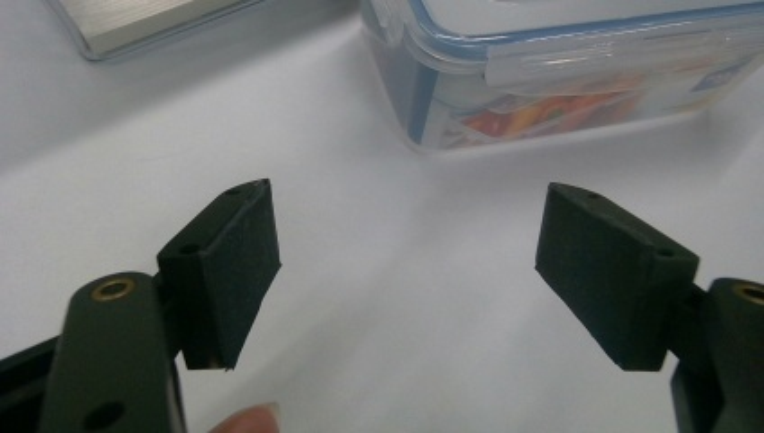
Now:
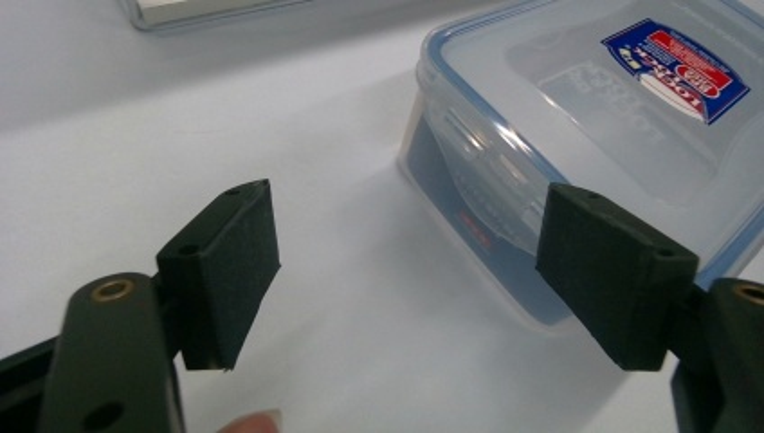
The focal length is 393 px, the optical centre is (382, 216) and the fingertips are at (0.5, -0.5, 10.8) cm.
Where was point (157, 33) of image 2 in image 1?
[109, 61]
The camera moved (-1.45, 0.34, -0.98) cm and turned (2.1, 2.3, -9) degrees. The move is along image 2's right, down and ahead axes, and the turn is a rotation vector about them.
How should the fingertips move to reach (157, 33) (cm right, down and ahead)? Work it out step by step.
In image 1: (109, 61)
Lens distortion: small
Without the rotation = (109, 61) rotated by (-2.1, -2.3, 9) degrees = (117, 31)
Disparity in x = 117 - 157 = -40 px
Pixels from centre = 117 - 382 = -265 px
Depth = (focal length * move right - pixels from centre * move ahead) / disparity = (393 * (-1.45) - (-265) * (-0.98)) / (-40) = (-569.85 - 259.7) / (-40) = -829.55 / (-40) = 20.7 cm
Right of the camera = (x - centre x) * depth / focal length = (157 - 382) * 20.7 / 393 = -11.9 cm
Down from the camera = (y - centre y) * depth / focal length = (33 - 216) * 20.7 / 393 = -9.6 cm
Offset = (right, down, depth) - fingertips = (-11.9, -9.6, 20.7) - (0.5, -0.5, 10.8) = (-12.4, -9.1, 9.9) cm
Would the fingertips close on that exact spot? no
